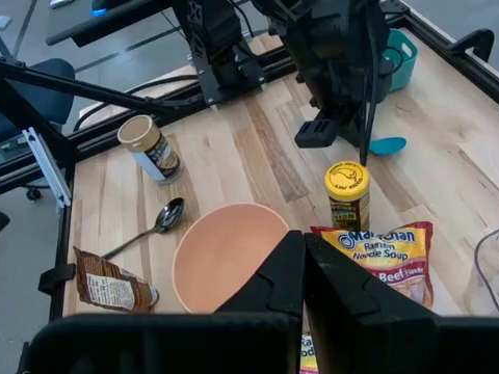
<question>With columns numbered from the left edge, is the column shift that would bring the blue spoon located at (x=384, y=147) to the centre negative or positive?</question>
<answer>Negative</answer>
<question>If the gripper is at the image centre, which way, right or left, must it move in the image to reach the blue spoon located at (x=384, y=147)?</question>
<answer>Right</answer>
